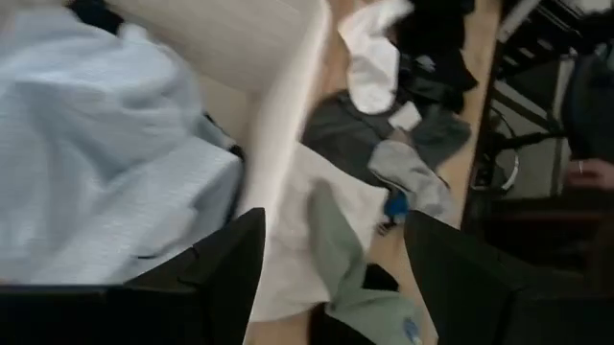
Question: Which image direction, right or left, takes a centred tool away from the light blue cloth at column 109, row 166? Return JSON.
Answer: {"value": "right"}

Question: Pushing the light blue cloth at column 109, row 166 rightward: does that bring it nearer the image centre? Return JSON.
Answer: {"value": "yes"}

